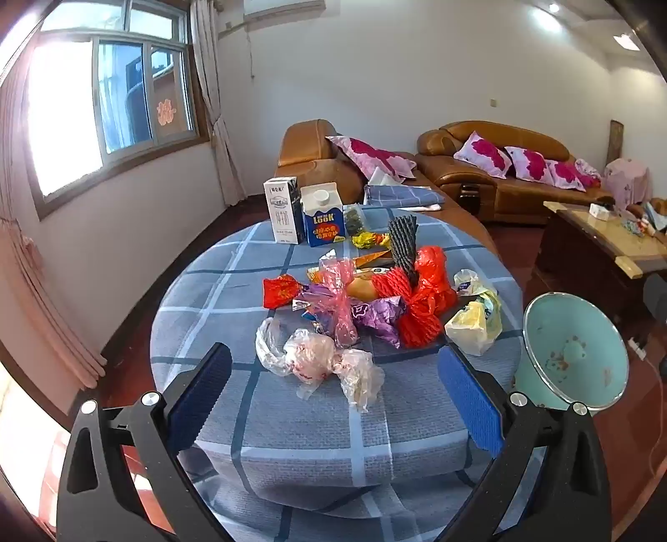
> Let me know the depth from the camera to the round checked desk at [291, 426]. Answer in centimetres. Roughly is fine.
20
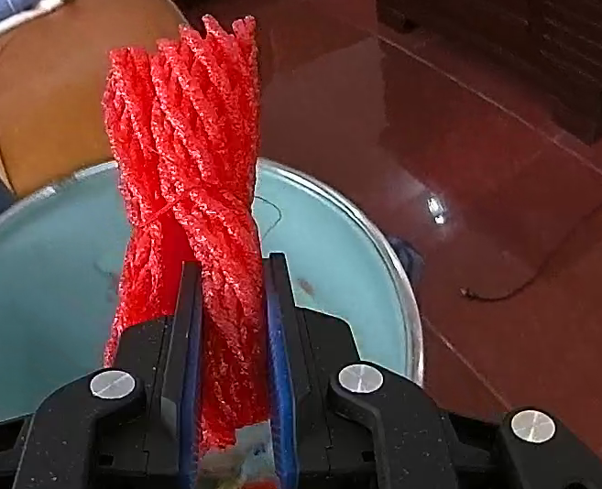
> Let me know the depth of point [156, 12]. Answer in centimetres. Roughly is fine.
91
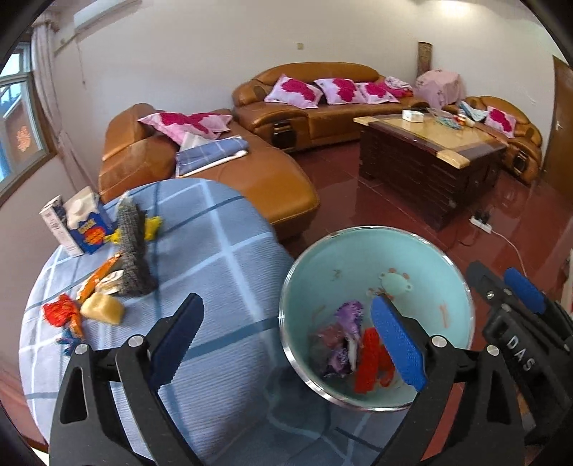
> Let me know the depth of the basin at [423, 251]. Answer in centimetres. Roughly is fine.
25
